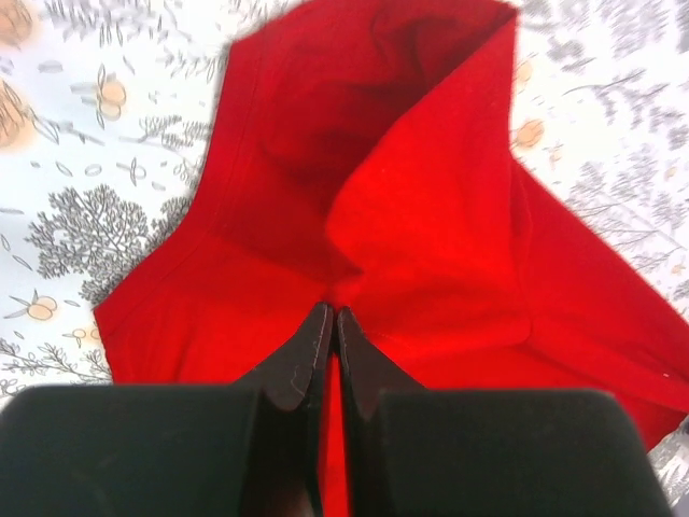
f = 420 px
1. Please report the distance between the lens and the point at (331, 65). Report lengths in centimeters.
21 cm
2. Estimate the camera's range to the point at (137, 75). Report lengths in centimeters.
19 cm
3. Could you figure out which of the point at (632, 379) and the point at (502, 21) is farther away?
the point at (632, 379)
